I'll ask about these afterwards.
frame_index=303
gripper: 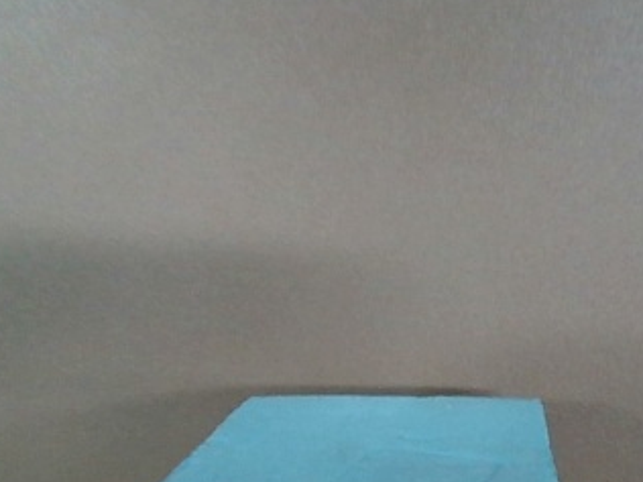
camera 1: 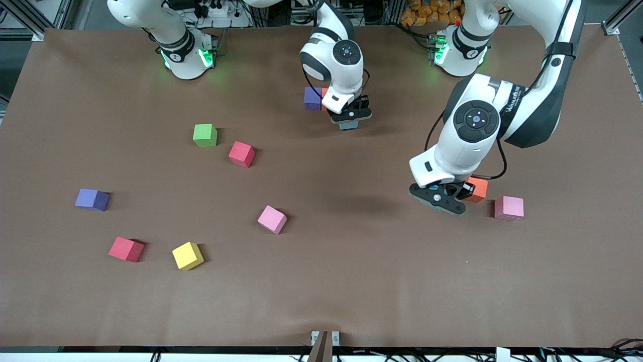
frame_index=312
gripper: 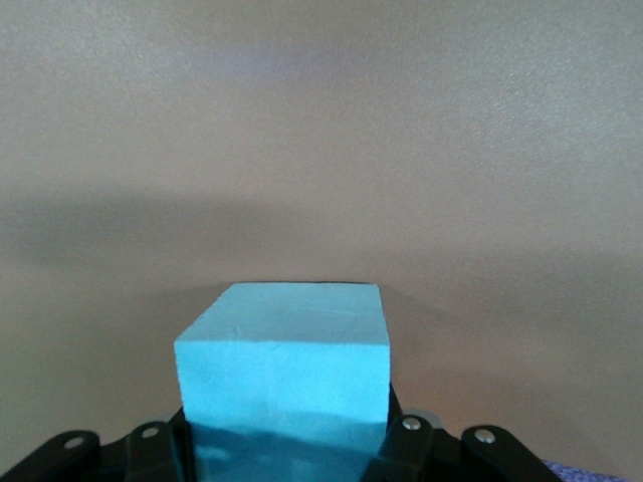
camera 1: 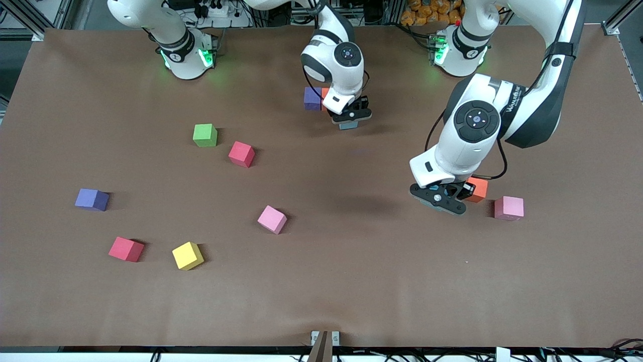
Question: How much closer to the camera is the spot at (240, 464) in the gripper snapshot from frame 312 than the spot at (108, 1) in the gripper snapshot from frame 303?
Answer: 71 mm

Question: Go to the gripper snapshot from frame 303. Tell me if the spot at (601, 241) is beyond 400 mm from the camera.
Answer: no

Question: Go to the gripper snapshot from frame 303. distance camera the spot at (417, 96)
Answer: 174 mm

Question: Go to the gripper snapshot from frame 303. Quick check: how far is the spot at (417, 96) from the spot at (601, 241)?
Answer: 51 mm

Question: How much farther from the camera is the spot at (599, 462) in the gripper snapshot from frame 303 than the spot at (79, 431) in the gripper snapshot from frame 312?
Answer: 67 mm

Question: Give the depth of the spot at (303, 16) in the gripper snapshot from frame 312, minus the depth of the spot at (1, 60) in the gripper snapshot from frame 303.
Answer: -46 mm

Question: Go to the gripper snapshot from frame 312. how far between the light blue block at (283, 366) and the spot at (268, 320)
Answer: 21 mm

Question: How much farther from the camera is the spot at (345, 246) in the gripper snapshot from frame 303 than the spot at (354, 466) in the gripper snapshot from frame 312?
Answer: 67 mm

